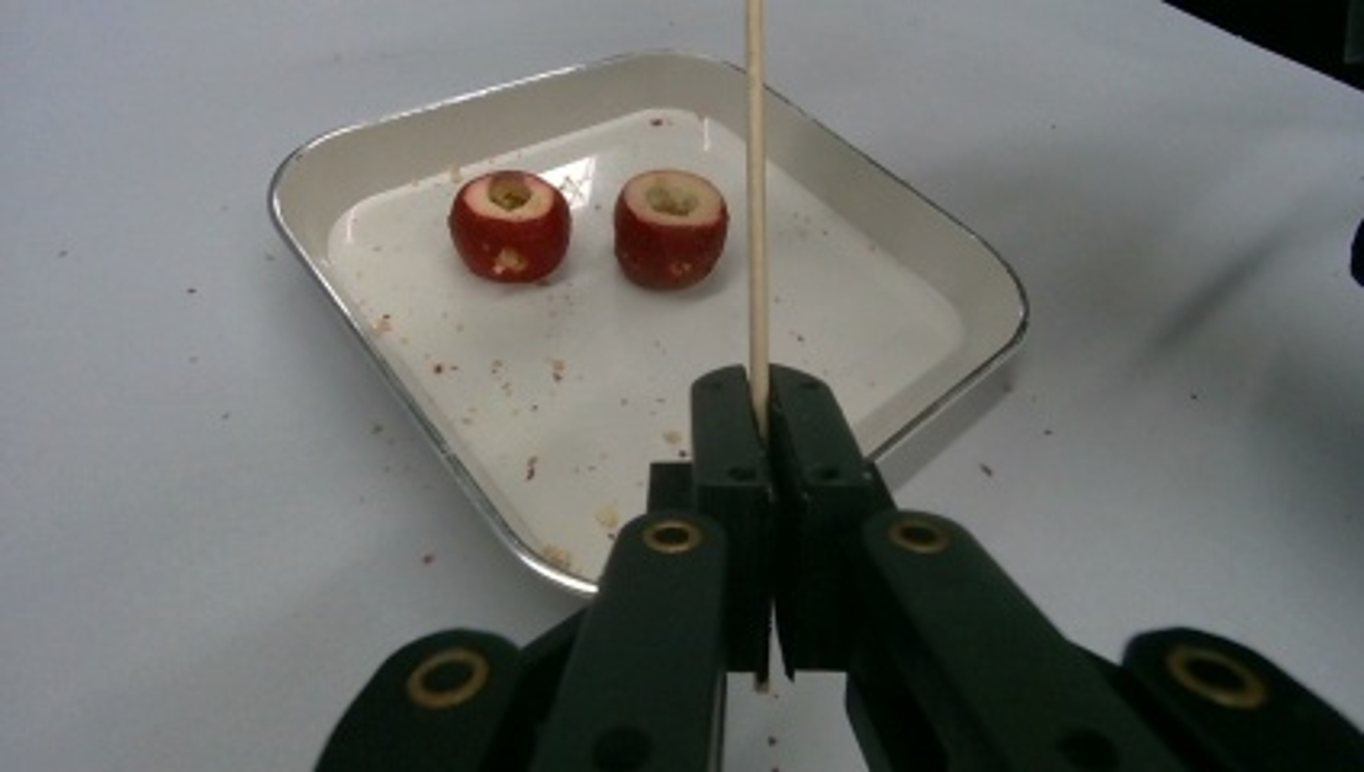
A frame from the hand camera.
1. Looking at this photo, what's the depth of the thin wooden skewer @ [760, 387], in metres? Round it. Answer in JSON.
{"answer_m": 0.09}
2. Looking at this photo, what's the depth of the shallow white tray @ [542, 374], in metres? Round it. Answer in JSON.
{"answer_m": 0.16}
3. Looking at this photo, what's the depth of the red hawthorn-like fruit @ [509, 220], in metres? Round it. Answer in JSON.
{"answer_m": 0.16}
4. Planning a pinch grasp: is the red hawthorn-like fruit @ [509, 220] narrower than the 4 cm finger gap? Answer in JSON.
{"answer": true}
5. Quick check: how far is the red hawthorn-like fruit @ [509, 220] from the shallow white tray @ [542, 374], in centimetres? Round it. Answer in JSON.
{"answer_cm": 4}
